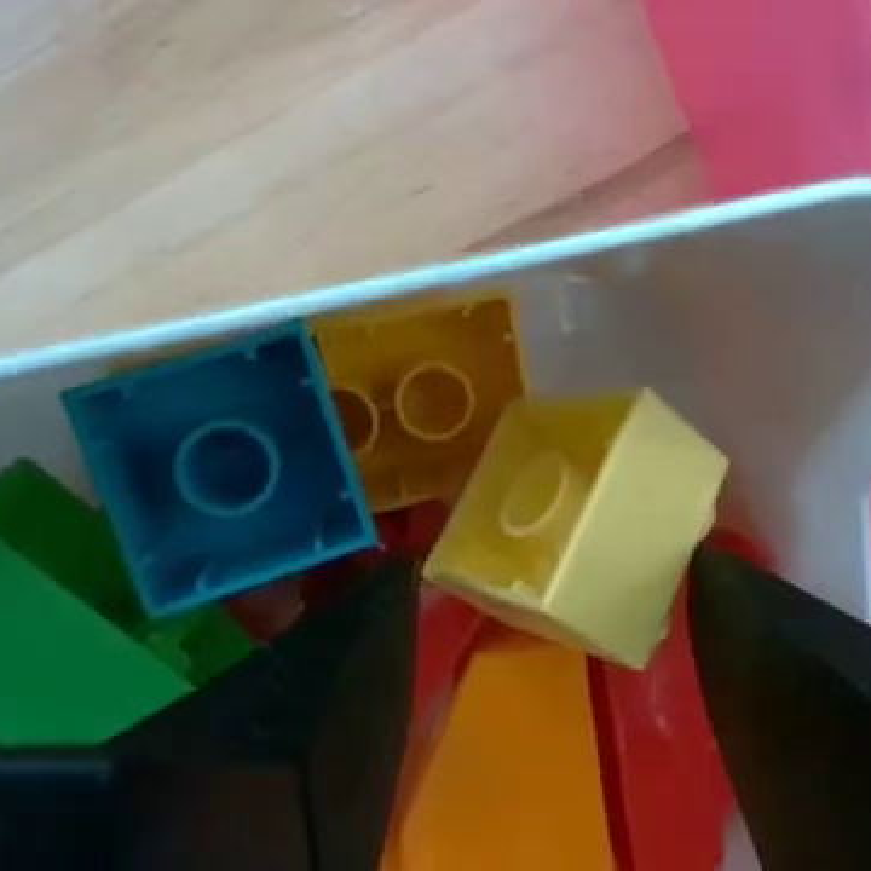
<question>Which direction, left or right, in the image should the blue studded block at column 221, row 468 be carried to place it onto the pale yellow studded plastic block at column 577, row 526?</question>
<answer>Right</answer>
<question>If the camera turned away from the pale yellow studded plastic block at column 577, row 526 by mistake, from which edge of the view would the pale yellow studded plastic block at column 577, row 526 leave, right or left?</question>
<answer>Right</answer>
<question>In the camera image, which way does the gripper travel when it goes straight from the darker yellow block at column 414, row 393 over to the blue studded block at column 221, row 468: left or right?</question>
<answer>Left</answer>
